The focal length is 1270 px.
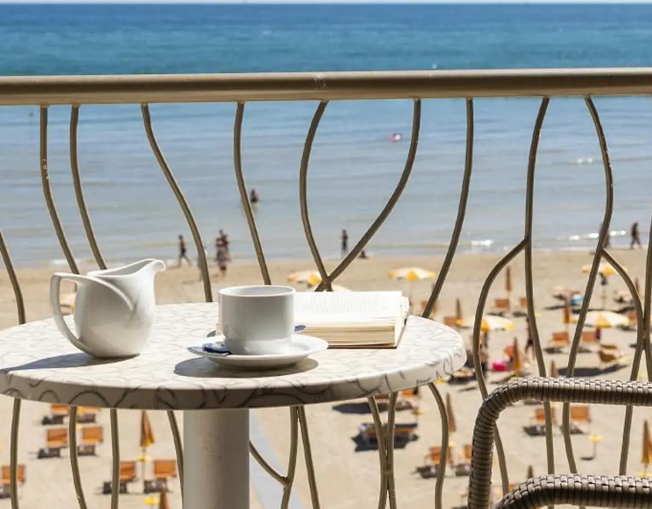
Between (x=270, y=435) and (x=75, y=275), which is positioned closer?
(x=75, y=275)

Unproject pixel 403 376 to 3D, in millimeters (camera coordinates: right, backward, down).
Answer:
(89, -1462, 140)

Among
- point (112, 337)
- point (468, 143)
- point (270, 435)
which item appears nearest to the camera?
point (112, 337)

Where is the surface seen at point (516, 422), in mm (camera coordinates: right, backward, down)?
(1716, -11447, 1515)

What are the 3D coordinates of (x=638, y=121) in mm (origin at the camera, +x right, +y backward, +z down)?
(6115, -24954, -2607)

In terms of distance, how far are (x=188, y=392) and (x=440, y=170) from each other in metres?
19.0

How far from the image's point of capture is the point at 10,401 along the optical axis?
11.9 meters

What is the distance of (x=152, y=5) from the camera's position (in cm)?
4150

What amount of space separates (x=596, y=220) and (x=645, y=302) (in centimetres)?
1669

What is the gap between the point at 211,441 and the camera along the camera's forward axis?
162cm

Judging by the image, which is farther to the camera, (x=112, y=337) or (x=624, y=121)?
(x=624, y=121)

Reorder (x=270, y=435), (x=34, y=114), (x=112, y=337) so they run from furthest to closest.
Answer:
(x=34, y=114) > (x=270, y=435) > (x=112, y=337)

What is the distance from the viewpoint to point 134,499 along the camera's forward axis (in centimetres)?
960

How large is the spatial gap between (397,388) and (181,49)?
33.8m

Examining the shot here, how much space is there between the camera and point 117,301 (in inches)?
61.2

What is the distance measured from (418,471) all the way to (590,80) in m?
8.24

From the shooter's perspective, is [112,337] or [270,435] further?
[270,435]

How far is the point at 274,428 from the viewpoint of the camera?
36.6 ft

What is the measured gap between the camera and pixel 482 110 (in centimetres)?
2387

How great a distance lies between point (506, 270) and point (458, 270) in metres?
0.96

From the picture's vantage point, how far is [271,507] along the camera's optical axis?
9854 millimetres

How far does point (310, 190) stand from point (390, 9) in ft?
87.1

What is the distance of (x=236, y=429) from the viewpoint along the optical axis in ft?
5.33
